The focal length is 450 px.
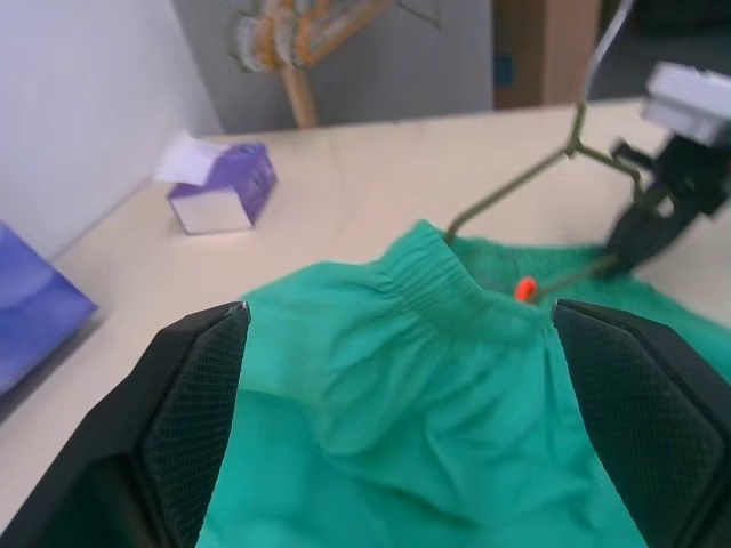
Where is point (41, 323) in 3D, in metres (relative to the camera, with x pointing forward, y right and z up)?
(0.412, -0.303, -0.045)

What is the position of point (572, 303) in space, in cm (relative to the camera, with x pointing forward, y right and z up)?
(10.0, 4.6, -0.6)

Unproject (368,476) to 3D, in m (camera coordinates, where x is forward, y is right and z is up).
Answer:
(0.262, 0.001, -0.118)

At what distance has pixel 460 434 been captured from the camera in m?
0.266

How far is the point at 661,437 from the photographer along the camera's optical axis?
0.067 m

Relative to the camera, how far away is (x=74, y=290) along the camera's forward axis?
440 millimetres

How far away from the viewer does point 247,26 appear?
620mm

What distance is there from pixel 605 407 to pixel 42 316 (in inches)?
18.92

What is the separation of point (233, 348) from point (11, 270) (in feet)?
1.419

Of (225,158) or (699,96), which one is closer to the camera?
(699,96)

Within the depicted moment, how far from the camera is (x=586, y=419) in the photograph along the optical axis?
0.090 meters

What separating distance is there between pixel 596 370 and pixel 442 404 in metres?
0.202

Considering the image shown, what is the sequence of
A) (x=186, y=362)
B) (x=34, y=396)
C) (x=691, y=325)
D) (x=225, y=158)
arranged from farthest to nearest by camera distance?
(x=225, y=158) > (x=34, y=396) > (x=691, y=325) > (x=186, y=362)

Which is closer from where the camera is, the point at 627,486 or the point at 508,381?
the point at 627,486

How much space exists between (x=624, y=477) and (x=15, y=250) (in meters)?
0.503

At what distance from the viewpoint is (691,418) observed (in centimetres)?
6.2

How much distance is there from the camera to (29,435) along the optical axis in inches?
14.48

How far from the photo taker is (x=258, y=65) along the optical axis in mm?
640

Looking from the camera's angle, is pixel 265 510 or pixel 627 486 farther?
pixel 265 510

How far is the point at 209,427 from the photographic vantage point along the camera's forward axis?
77 millimetres

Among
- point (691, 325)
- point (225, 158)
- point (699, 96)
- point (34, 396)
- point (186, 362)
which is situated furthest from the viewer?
point (225, 158)
